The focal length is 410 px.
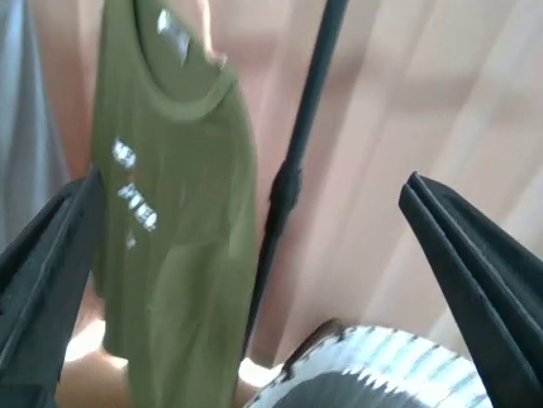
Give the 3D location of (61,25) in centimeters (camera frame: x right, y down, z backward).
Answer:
(-29.1, -24.7, -53.9)

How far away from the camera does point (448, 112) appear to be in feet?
2.518

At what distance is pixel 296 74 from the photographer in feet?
2.115

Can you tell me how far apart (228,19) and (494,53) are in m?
0.439

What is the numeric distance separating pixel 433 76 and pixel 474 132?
160 mm

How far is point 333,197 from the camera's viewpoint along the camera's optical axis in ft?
2.780

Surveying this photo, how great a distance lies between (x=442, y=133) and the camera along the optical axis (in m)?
0.796

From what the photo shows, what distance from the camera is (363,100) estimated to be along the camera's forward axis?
721 mm

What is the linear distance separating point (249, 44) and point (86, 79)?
0.254 m

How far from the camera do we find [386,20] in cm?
63.1

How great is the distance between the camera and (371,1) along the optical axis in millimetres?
611

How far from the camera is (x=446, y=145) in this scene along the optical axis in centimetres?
81.5

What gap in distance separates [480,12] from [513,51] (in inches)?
4.06

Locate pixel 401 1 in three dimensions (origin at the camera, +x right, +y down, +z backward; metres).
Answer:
(0.188, -0.294, -0.620)

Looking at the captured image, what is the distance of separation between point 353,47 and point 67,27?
1.391 feet

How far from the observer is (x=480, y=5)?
64.7 cm

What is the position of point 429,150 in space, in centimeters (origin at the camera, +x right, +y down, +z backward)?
(29.6, -10.2, -81.6)

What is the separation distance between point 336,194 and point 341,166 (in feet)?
0.223
